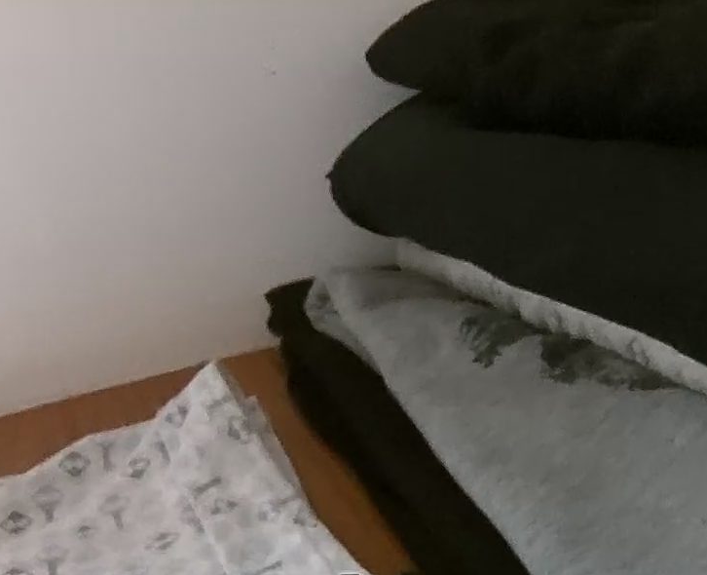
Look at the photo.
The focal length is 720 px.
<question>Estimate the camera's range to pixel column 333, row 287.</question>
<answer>~33.1 cm</answer>
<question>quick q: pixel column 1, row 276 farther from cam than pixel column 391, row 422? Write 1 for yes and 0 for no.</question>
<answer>1</answer>
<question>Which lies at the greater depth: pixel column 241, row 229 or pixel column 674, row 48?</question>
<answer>Pixel column 241, row 229</answer>
